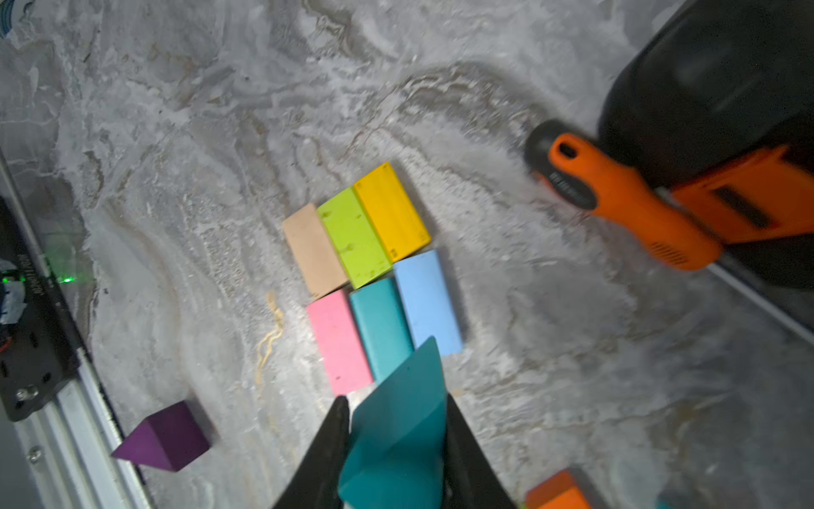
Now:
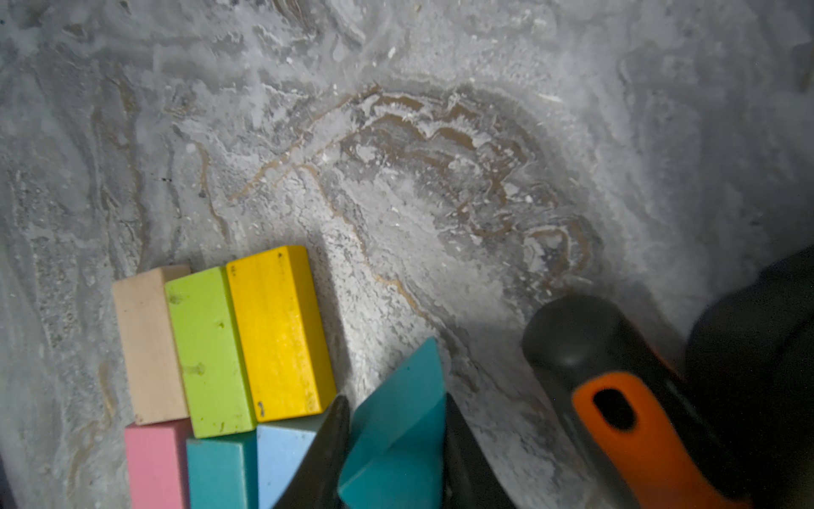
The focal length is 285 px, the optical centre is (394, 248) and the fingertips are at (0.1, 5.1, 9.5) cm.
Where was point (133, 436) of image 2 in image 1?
[313, 308]
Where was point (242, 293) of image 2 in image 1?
[367, 194]
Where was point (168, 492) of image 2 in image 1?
[345, 330]
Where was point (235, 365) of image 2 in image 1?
[372, 235]
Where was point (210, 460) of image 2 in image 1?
[368, 297]
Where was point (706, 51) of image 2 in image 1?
[564, 16]
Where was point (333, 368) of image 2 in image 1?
[426, 226]
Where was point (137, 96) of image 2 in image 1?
[265, 124]
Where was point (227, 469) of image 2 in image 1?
[381, 297]
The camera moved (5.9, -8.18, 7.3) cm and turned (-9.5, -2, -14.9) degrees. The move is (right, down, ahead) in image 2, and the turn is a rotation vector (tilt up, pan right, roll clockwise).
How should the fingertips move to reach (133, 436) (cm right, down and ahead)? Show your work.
In image 1: (313, 308)
Lens distortion: small
Corrected for the turn = (313, 308) rotated by (9.5, 2, 14.9) degrees = (318, 239)
Parallax in y = 239 - 436 = -197 px
Pixels from centre = 239 - 248 = -9 px
Depth = (focal length * move down - pixels from centre * move ahead) / parallax = (285 * (-8.18) - (-9) * 7.3) / (-197) = (-2331.3 - (-65.7)) / (-197) = -2265.6 / (-197) = 11.5 cm
Right of the camera ≈ -10.6 cm
Down from the camera ≈ 7.1 cm
From the fingertips = (right, down, depth) - fingertips = (-10.6, 7.1, 11.5) - (0.1, 5.1, 9.5) = (-10.7, 2.0, 2.0) cm
If I closed now, would that point be between the fingertips? no
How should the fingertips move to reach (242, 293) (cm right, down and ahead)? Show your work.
In image 1: (367, 194)
Lens distortion: small
Corrected for the turn = (367, 194) rotated by (9.5, 2, 14.9) degrees = (398, 139)
Parallax in x = 398 - 242 = 156 px
Pixels from centre = 398 - 394 = 4 px
Depth = (focal length * move right - pixels from centre * move ahead) / parallax = (285 * 5.9 - 4 * 7.3) / 156 = (1681.5 - 29.2) / 156 = 1652.3 / 156 = 10.6 cm
Right of the camera = (x - centre x) * depth / focal length = (242 - 394) * 10.6 / 285 = -5.7 cm
Down from the camera = (y - centre y) * depth / focal length = (293 - 248) * 10.6 / 285 = 1.7 cm
From the fingertips = (right, down, depth) - fingertips = (-5.7, 1.7, 10.6) - (0.1, 5.1, 9.5) = (-5.8, -3.4, 1.1) cm
If I closed now, would that point be between the fingertips? no
